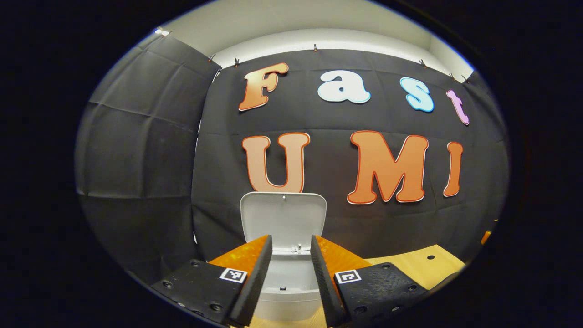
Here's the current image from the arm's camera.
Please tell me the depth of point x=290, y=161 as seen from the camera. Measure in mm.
roughly 596 millimeters
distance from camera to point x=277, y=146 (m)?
roughly 0.618 meters
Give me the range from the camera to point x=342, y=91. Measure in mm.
roughly 571 millimeters
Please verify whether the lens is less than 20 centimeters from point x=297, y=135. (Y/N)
N
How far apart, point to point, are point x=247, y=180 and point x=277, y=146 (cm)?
roughly 23.2 centimeters
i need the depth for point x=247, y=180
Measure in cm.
roughly 66.3 centimeters
